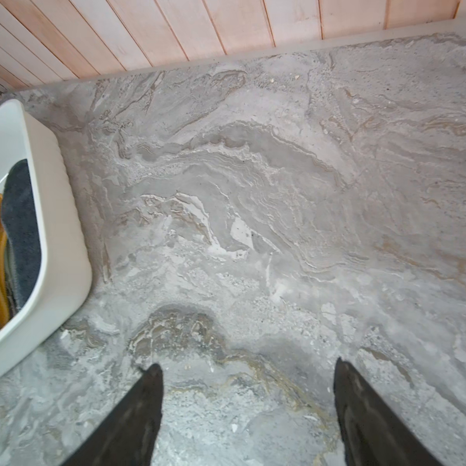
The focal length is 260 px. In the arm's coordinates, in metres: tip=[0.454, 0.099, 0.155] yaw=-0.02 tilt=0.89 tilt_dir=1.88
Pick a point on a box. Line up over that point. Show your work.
Box: pixel (64, 225)
Going straight down, the gripper lands at: (315, 354)
Gap right in the picture ≈ -0.284 m
Gap up in the picture ≈ 0.130 m
Picture right, in the arm's axes = (cos(yaw), sin(yaw)) = (cos(-0.02), sin(-0.02)) = (1.000, -0.020)
Picture up, in the arm's axes = (-sin(yaw), cos(yaw)) = (0.020, 1.000)
Move = gap right × picture right + gap up × picture up = -0.284 × (1.000, -0.020) + 0.130 × (0.020, 1.000) = (-0.281, 0.136) m
Goal = tip + move = (0.454, 0.099) + (-0.281, 0.136) = (0.173, 0.235) m
Length of the move = √((-0.281)² + 0.136²) = 0.312 m
Lined up already (within 0.02 m)? 0.312 ≥ 0.02, so no
